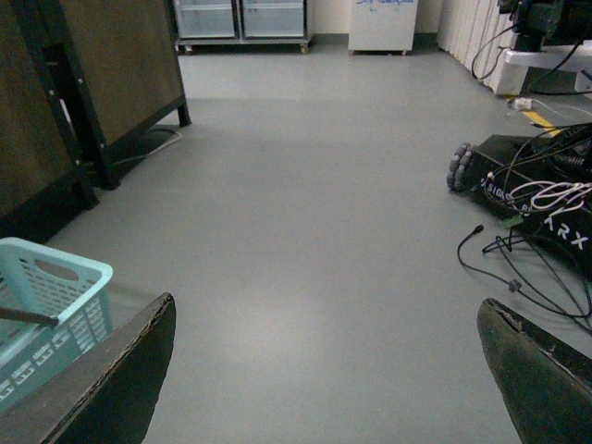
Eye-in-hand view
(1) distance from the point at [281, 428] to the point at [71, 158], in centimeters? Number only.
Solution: 96.4
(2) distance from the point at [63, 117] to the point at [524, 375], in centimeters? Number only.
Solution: 124.4
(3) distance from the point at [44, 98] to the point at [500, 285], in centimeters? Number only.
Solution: 124.1
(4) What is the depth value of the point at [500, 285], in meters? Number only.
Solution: 0.832
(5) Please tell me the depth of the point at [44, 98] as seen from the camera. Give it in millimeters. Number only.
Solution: 975
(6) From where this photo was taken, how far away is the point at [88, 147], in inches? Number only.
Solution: 46.3
